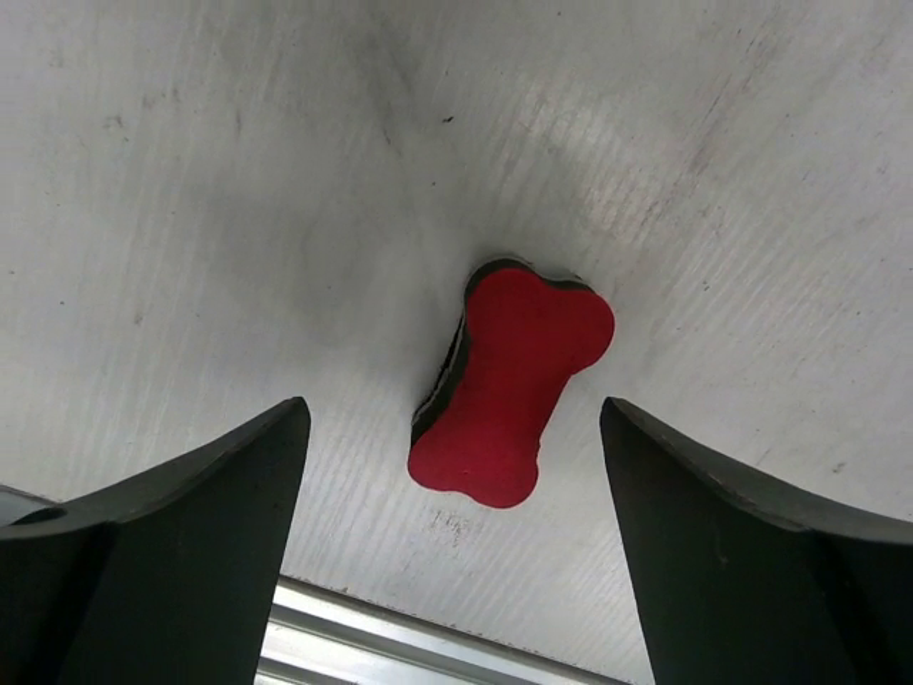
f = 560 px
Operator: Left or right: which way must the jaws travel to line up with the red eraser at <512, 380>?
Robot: right
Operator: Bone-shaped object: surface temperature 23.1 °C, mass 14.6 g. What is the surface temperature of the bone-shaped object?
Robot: 23.1 °C
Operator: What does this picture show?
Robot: A red, bone-shaped object with dark sides lies on a scuffed whitish surface, with two dark gripper fingers reaching in from the bottom corners.
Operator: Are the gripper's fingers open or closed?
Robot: Open
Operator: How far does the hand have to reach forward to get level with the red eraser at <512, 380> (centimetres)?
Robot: 1.0 cm
